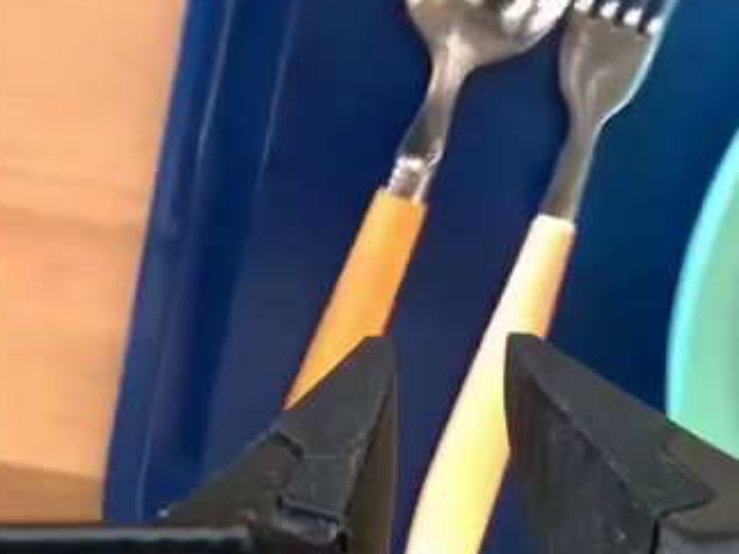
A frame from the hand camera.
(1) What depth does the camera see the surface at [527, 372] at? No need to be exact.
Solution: About 9 cm.
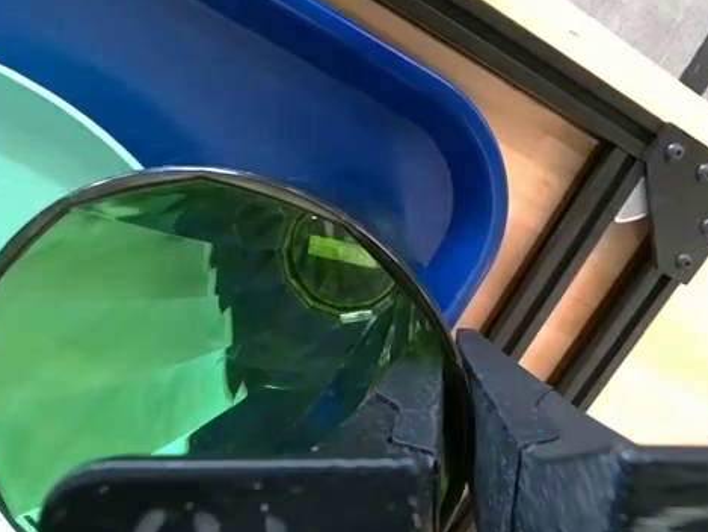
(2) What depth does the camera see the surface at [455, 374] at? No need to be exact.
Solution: About 9 cm.
